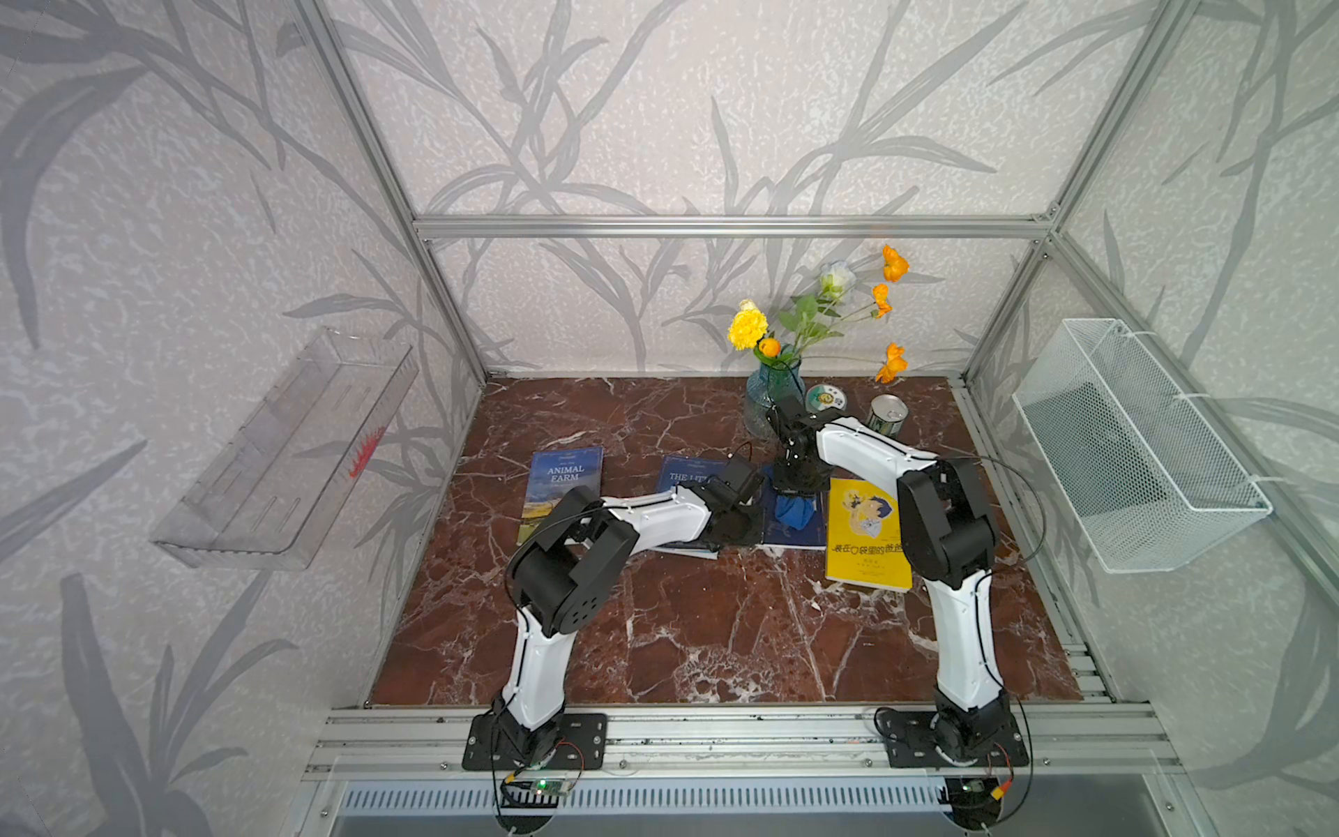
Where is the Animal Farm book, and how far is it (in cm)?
(559, 470), 104.9 cm
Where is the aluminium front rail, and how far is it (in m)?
(1093, 740), 0.771 m
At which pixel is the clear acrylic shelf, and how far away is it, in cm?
(274, 490), 68.6 cm
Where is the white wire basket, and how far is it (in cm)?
(1166, 503), 61.2 cm
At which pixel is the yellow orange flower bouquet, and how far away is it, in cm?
(807, 317), 94.6 cm
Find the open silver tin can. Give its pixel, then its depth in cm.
(888, 409), 109.4 cm
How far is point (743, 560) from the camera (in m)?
0.940
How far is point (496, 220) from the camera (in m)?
0.957
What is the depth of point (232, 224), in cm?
62.3
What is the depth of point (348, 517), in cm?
82.6
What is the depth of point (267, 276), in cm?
67.4
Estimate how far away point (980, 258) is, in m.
1.048
